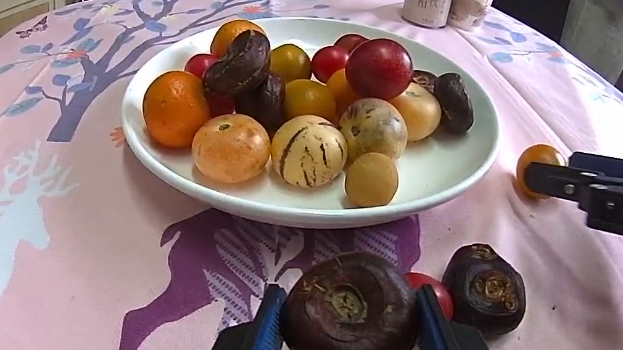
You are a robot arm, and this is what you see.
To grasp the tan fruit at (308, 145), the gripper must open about 3.9 cm.
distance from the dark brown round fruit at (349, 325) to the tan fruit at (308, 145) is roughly 10.8 cm
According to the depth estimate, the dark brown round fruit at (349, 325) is 10.5 cm from the camera.
